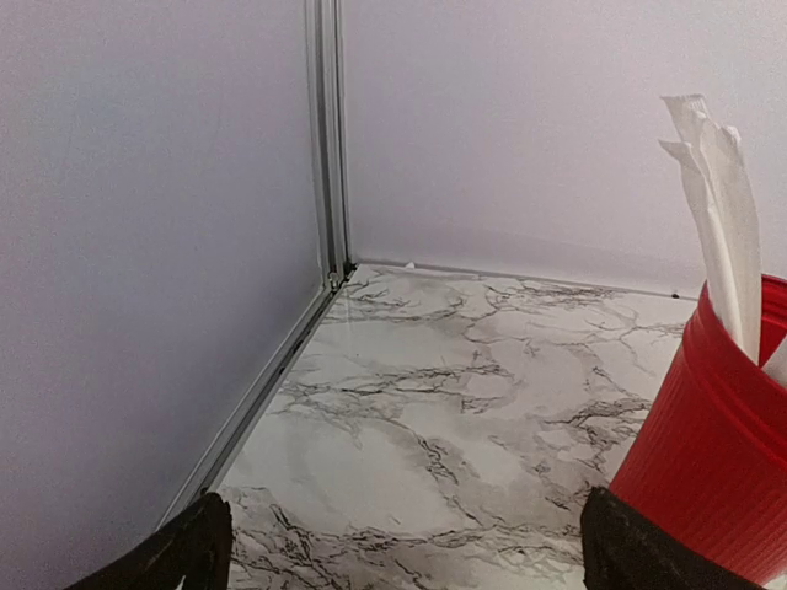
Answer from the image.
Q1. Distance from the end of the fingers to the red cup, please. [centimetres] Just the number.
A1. 10.6

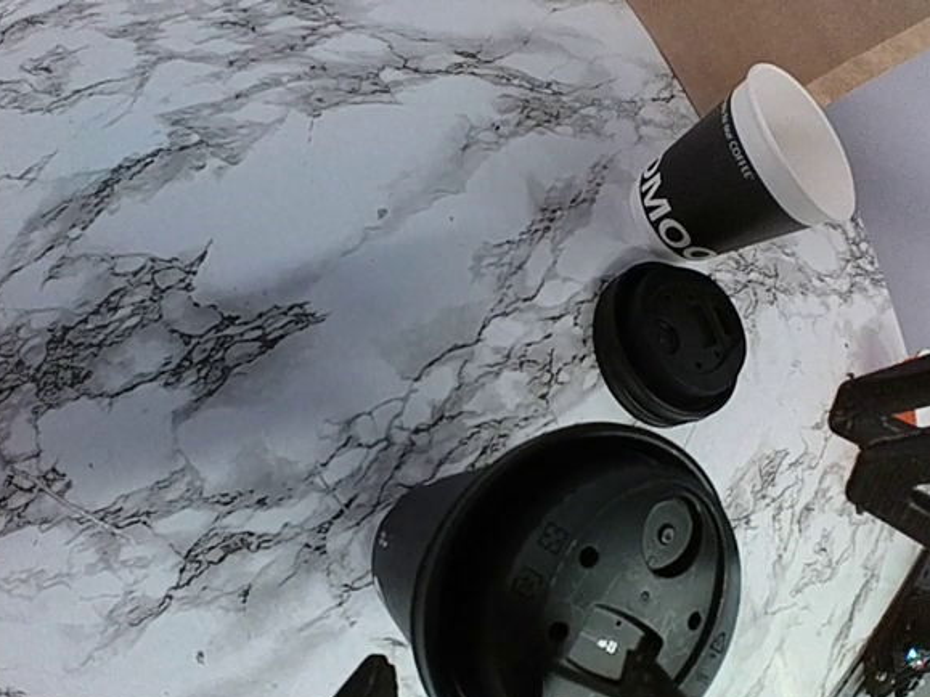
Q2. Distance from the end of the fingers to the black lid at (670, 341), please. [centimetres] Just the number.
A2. 20.5

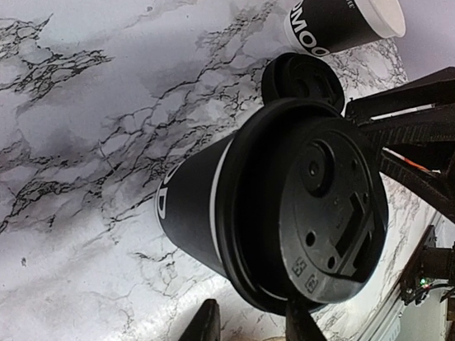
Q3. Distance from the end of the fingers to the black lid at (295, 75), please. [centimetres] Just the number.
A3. 20.2

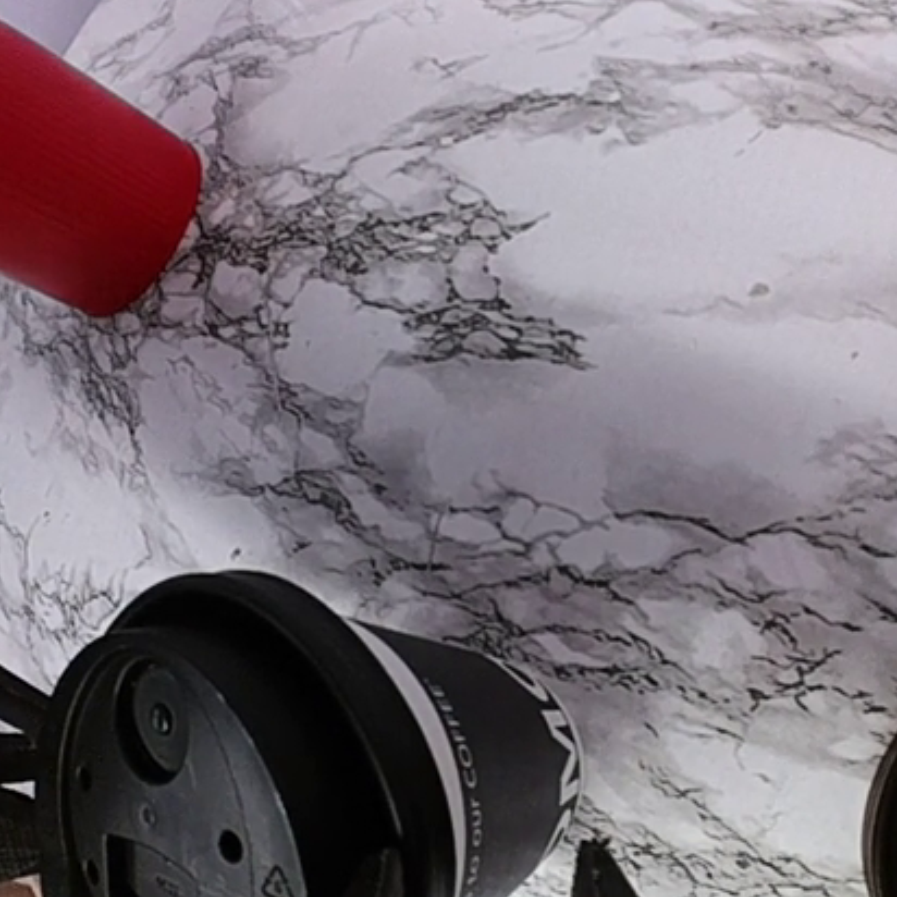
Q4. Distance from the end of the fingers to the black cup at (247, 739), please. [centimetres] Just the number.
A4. 3.8

